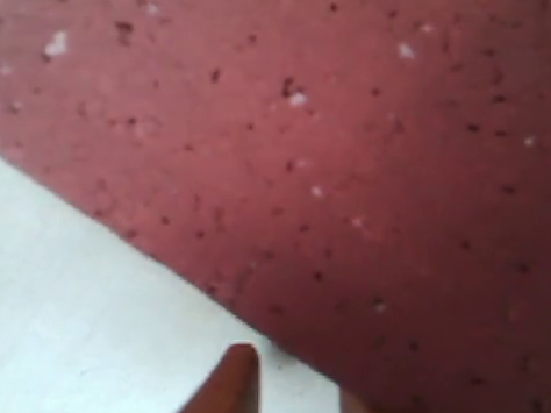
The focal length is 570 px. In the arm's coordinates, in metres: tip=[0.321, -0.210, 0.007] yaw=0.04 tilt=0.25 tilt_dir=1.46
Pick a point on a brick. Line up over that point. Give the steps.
Brick: at (390, 156)
Going straight down, the gripper lands at: (298, 361)
Offset right in the picture ≈ 0.011 m
Offset up in the picture ≈ 0.048 m
Picture right, in the arm's axes = (cos(yaw), sin(yaw)) = (cos(0.04), sin(0.04)) = (0.999, 0.040)
Picture up, in the arm's axes = (-sin(yaw), cos(yaw)) = (-0.040, 0.999)
Move = offset right · picture right + offset up · picture up = 0.011 · (0.999, 0.040) + 0.048 · (-0.040, 0.999) = (0.009, 0.048) m
Target = tip + move = (0.321, -0.210) + (0.009, 0.048) = (0.330, -0.162) m
Distance to move = √(0.009² + 0.048²) = 0.049 m
Lined up before moving (within 0.02 m)? 0.049 ≥ 0.02, so no
